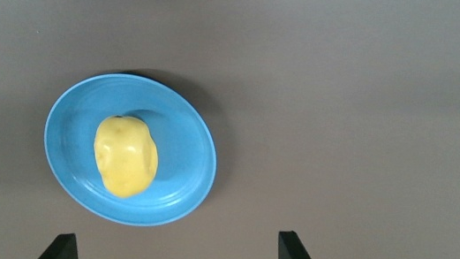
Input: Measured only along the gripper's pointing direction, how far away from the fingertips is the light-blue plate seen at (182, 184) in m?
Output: 0.244 meters
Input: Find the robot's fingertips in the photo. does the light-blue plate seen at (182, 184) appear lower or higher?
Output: higher
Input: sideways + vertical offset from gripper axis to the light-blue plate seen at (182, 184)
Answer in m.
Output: left 0.009 meters, down 0.053 meters
